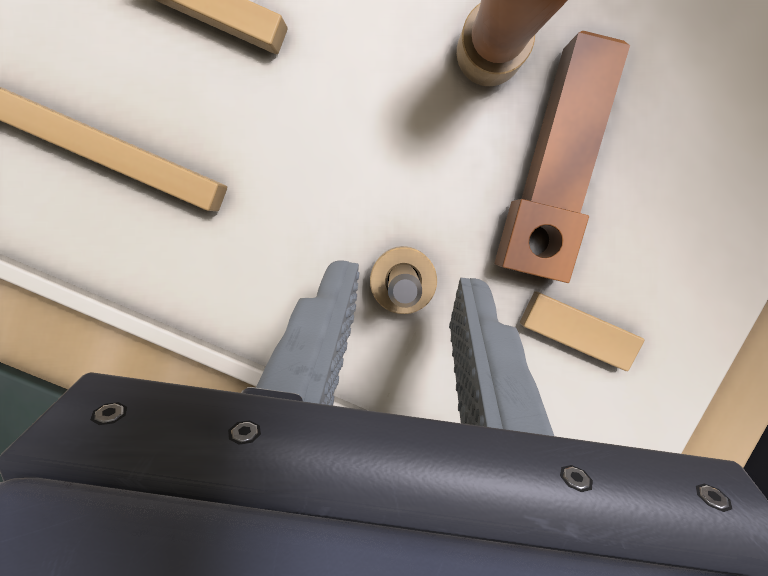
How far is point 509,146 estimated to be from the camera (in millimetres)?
194

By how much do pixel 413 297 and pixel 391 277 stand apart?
1.5 centimetres

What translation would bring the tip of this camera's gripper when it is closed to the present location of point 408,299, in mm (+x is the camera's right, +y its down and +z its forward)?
(1, 2, -5)

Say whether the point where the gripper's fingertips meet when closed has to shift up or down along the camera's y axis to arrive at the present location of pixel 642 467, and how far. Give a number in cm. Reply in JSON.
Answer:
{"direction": "down", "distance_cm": 2.6}

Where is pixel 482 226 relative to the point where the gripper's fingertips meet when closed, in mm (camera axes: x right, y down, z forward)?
(35, -29, 35)

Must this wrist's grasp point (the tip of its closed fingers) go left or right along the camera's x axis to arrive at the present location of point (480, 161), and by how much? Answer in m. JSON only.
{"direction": "right", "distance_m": 0.033}

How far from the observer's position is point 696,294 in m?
0.20

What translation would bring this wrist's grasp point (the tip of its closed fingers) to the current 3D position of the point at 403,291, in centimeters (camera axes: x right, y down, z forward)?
(-0.1, -0.1, -0.5)

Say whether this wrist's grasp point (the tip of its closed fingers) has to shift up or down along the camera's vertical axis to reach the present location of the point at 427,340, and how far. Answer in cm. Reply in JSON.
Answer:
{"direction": "down", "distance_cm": 2.1}

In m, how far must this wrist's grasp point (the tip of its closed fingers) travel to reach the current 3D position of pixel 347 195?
0.06

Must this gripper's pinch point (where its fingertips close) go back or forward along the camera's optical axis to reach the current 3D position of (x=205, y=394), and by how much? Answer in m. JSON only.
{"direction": "back", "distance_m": 0.088}

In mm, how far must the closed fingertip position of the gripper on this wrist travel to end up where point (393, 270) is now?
28

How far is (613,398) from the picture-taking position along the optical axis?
0.21 metres

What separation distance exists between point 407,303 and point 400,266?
34mm

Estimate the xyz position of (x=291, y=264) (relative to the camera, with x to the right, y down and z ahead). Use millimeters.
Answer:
(-41, -10, 203)

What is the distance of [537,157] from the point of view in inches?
7.37

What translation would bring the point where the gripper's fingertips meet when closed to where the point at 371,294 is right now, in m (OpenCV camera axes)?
(-0.013, 0.001, 0.040)

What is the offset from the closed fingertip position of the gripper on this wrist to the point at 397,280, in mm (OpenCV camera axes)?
(-3, -5, -5)

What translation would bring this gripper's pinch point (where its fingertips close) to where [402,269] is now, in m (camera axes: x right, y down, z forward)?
(-0.001, -0.009, 0.012)
